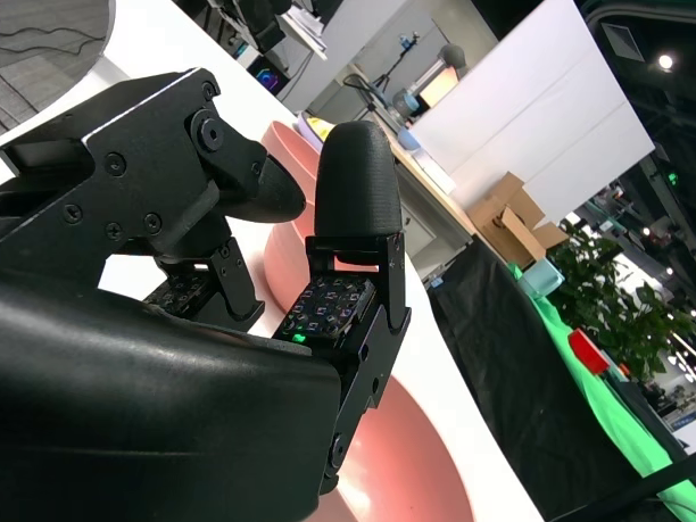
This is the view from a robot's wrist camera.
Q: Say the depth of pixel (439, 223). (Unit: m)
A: 2.056 metres
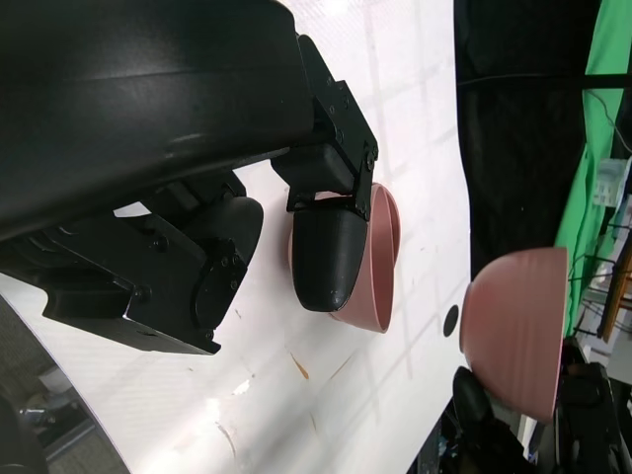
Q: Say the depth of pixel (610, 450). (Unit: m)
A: 0.209 metres
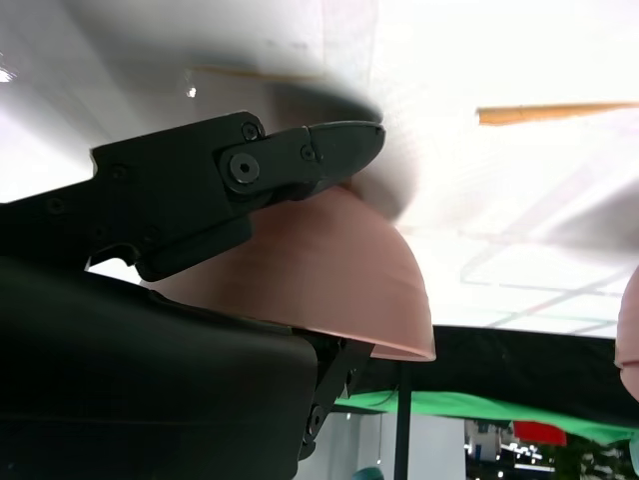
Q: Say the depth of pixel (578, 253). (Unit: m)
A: 0.238 metres
